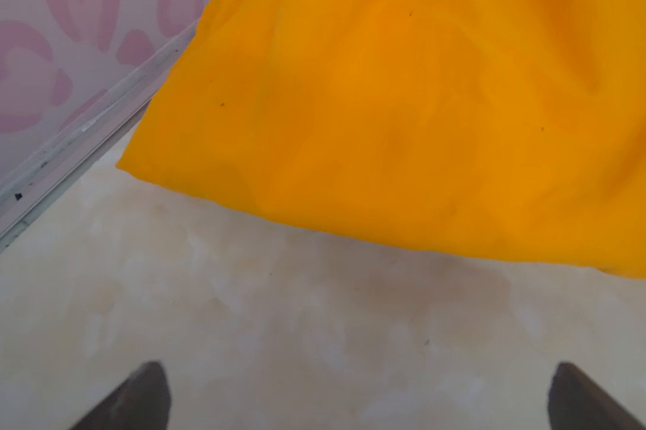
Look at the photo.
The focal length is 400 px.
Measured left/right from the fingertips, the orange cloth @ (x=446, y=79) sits 0.041 metres to the right.
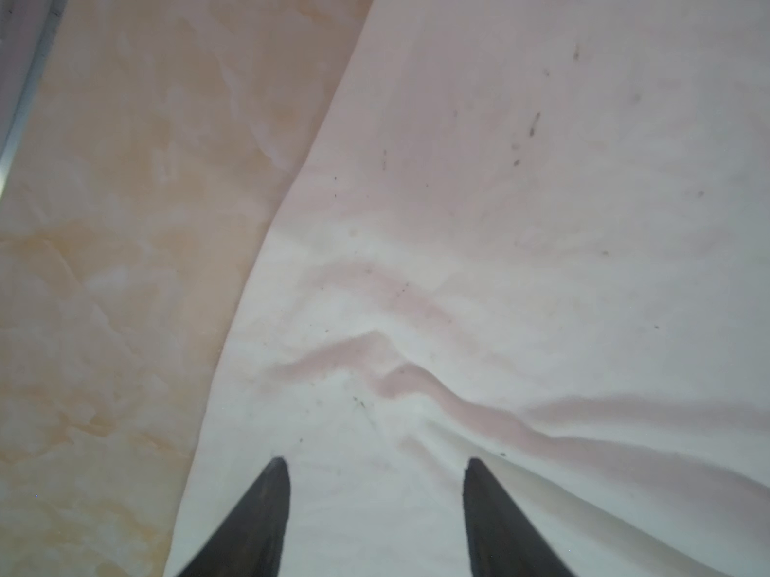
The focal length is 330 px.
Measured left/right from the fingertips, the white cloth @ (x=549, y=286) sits 0.087 metres to the right.
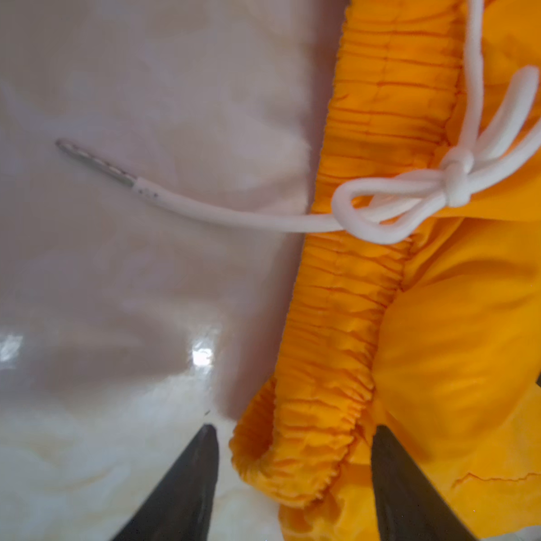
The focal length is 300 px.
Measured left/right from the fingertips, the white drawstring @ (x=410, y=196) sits 0.034 metres to the right.
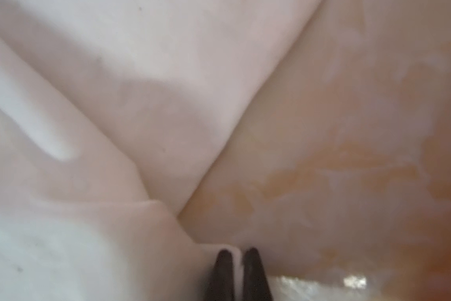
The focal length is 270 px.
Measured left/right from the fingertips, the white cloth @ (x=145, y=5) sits 0.028 metres to the left.
